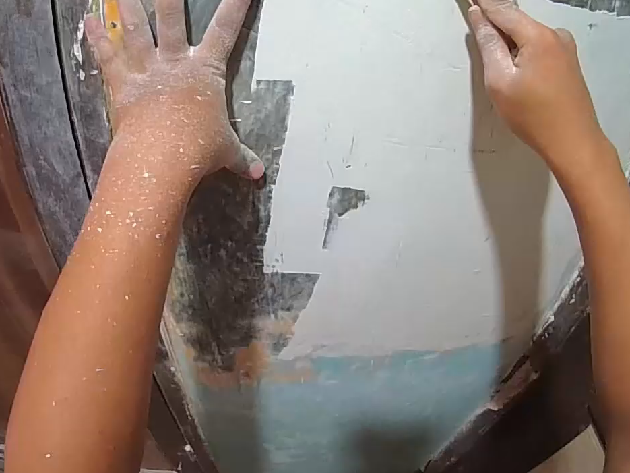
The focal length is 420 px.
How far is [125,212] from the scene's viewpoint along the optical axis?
7.68 inches

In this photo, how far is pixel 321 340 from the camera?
20.73 inches

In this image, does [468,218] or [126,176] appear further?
[468,218]

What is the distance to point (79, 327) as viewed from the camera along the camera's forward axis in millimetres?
179

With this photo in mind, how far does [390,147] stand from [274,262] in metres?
0.164

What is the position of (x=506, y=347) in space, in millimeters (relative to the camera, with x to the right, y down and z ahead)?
(327, 198, 640)

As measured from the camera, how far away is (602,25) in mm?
284

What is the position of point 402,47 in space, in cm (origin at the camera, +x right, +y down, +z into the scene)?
(6.8, -14.3, 28.8)

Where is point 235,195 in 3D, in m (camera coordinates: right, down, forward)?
(-0.070, -0.035, 0.360)

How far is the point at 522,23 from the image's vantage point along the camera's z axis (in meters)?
0.227

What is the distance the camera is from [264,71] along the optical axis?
28.9 centimetres

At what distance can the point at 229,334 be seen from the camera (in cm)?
49.5

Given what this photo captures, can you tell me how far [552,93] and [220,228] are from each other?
0.991ft

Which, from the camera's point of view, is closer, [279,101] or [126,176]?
[126,176]

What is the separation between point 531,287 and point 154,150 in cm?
51.4

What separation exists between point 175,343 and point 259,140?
30.5 cm

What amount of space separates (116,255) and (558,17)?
1.244 feet

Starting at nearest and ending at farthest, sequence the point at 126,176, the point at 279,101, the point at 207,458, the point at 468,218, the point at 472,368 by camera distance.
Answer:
the point at 126,176 < the point at 279,101 < the point at 468,218 < the point at 472,368 < the point at 207,458

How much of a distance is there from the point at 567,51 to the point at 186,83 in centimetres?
25.5

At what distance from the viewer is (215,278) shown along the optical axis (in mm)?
425

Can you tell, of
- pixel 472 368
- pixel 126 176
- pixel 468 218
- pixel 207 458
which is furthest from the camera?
pixel 207 458

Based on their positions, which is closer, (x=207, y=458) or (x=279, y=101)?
(x=279, y=101)

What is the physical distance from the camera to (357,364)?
580 mm
